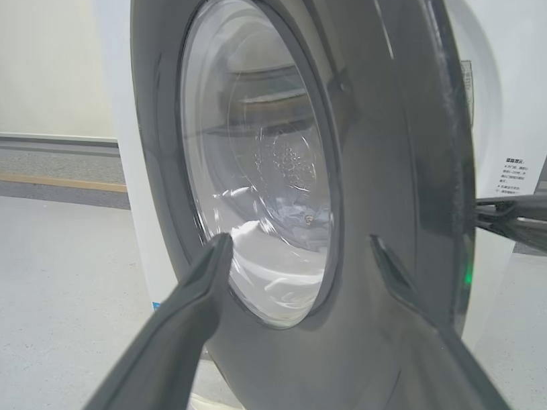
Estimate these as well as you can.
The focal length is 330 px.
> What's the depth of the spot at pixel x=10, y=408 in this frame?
approximately 623 mm
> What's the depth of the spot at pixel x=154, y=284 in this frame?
approximately 632 mm
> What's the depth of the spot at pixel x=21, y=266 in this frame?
approximately 1071 mm
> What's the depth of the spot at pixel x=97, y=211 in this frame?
approximately 1421 mm
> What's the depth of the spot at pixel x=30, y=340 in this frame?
approximately 784 mm
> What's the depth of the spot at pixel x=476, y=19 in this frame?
approximately 333 mm
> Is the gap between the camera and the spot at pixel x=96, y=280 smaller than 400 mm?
no
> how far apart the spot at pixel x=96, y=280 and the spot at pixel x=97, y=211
approximately 512 mm
